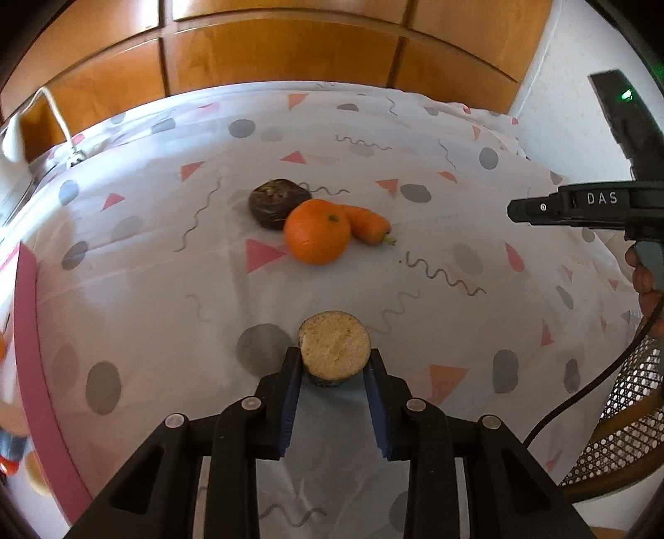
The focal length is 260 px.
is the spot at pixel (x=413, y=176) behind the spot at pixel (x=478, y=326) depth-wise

Yes

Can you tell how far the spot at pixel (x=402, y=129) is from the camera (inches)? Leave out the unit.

10.1

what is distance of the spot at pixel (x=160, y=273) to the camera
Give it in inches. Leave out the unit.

5.3

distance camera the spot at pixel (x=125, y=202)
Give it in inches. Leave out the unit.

6.4

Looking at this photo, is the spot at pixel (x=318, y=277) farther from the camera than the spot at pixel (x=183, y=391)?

Yes

